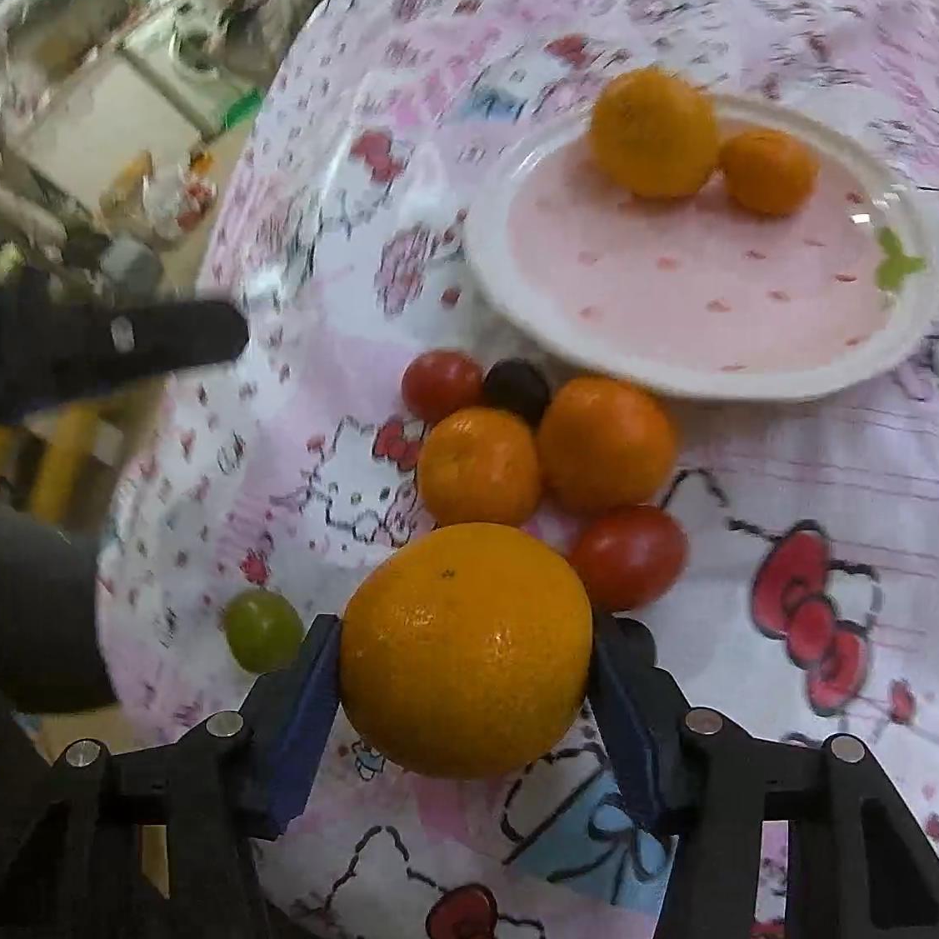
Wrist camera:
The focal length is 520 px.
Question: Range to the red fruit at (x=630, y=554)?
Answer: About 13.8cm

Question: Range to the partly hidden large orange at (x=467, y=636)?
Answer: About 9.8cm

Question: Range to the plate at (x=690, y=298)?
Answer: About 17.4cm

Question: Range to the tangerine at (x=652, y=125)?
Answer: About 15.8cm

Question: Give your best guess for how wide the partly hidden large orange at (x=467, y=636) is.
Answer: About 5.3cm

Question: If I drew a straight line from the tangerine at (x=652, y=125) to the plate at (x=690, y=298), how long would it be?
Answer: About 7.6cm

